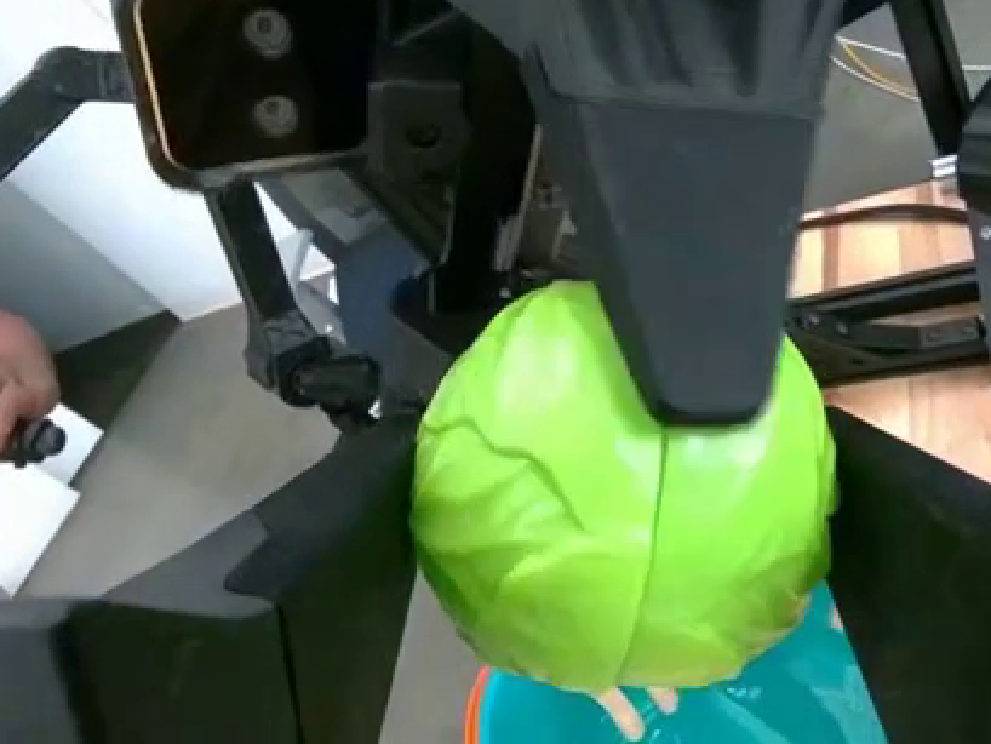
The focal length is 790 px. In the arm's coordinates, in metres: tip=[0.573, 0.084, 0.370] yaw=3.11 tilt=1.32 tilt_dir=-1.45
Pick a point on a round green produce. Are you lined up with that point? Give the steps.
Round green produce: at (621, 536)
Where the gripper would land, going straight down: (622, 442)
Gap right in the image ≈ 0.004 m
Gap up in the image ≈ -0.026 m
Image right, in the arm's axes = (cos(yaw), sin(yaw)) = (cos(3.11), sin(3.11)) = (-1.000, 0.032)
Image up, in the arm's axes = (-sin(yaw), cos(yaw)) = (-0.032, -1.000)
Move = gap right · image right + gap up · image up = 0.004 · (-1.000, 0.032) + (-0.026) · (-0.032, -1.000) = (-0.003, 0.026) m
Target = tip + move = (0.573, 0.084) + (-0.003, 0.026) = (0.570, 0.110) m
Length of the move = √((-0.003)² + 0.026²) = 0.026 m
Lined up (within 0.02 m)? 0.026 ≥ 0.02, so no
